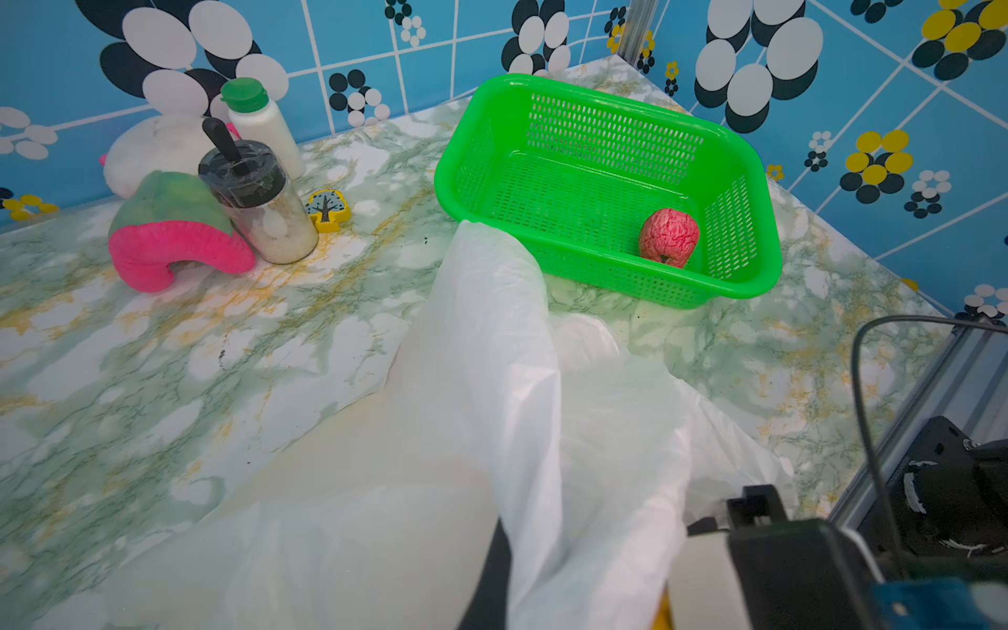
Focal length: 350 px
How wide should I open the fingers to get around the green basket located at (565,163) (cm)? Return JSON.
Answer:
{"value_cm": 24.9}
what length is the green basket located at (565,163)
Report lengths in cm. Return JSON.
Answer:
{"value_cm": 37.4}
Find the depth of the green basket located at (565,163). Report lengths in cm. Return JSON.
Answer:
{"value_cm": 54.4}
